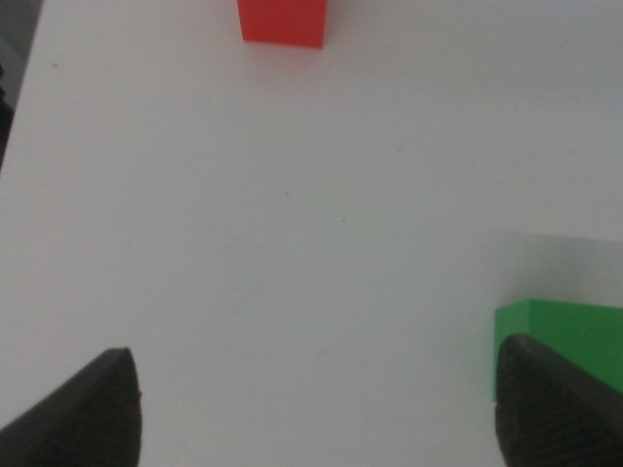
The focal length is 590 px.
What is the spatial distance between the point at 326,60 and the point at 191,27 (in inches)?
3.46

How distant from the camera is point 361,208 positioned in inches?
13.37

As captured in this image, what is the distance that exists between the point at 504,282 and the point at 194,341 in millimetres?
175

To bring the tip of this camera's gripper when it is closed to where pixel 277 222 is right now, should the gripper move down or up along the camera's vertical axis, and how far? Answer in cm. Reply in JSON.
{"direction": "up", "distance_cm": 3.6}

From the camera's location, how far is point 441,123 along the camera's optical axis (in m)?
0.353

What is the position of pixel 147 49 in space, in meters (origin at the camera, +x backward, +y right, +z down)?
(-0.367, -0.102, -0.114)

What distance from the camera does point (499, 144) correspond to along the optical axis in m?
0.350

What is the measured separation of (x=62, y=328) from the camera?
325 millimetres

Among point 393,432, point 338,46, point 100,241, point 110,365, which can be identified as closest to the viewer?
point 110,365

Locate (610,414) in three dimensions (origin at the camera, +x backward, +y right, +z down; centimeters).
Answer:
(-8.2, 4.2, 2.5)

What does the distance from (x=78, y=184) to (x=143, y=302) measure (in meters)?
0.081

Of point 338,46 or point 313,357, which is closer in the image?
point 313,357

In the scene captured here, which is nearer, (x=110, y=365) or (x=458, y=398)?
(x=110, y=365)

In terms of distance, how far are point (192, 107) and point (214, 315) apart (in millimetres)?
128

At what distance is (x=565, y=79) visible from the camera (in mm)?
361

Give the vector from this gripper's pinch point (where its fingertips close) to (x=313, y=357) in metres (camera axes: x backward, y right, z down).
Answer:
(-0.201, -0.003, 0.038)

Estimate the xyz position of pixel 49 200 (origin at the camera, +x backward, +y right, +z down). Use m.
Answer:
(-0.342, -0.152, -0.019)

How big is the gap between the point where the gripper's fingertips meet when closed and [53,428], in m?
0.053

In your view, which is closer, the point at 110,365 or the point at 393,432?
the point at 110,365

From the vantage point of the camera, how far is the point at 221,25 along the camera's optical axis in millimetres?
373

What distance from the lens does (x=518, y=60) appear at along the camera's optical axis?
36.5 cm

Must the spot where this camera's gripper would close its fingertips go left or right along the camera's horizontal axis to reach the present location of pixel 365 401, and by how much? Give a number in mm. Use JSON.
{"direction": "right", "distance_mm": 25}

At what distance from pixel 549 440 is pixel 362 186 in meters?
0.256

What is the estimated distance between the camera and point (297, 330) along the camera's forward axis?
323 millimetres

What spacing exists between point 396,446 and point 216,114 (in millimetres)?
216

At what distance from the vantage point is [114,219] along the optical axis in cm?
33.9

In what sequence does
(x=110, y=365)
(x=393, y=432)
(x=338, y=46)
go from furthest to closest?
1. (x=338, y=46)
2. (x=393, y=432)
3. (x=110, y=365)
